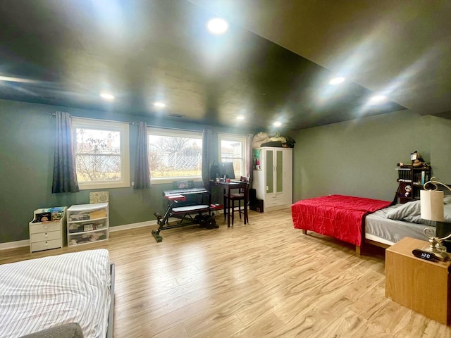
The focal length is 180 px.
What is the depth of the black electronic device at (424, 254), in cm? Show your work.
Edge pixels: (412, 251), (440, 259)
Physical size ≈ 27.0 cm
Size in the image = √((440 - 412)² + (259 - 251)²) = 29 px
Distance = focal length · physical size / size in the image = 180 · 27.0 / 29 = 167.6 cm
